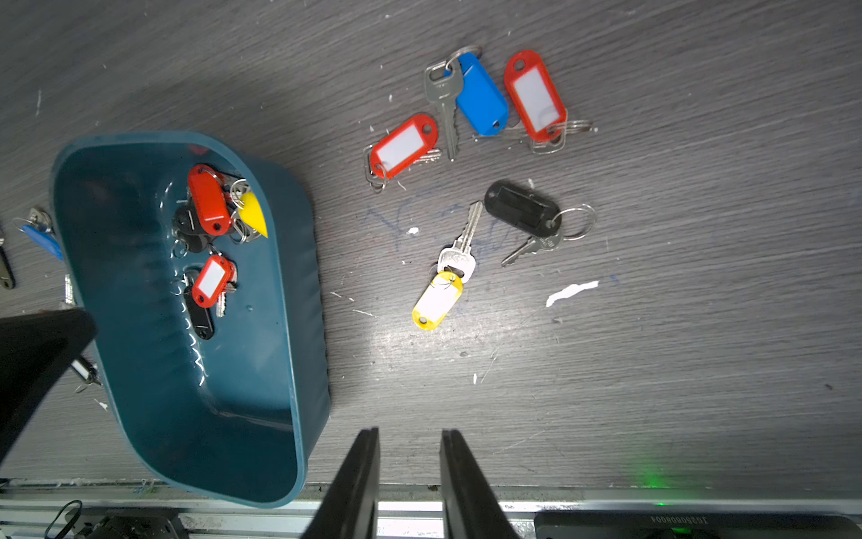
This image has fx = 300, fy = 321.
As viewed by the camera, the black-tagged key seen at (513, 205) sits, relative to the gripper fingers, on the right.
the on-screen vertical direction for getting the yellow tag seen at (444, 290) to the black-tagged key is up
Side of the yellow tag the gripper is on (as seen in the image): left
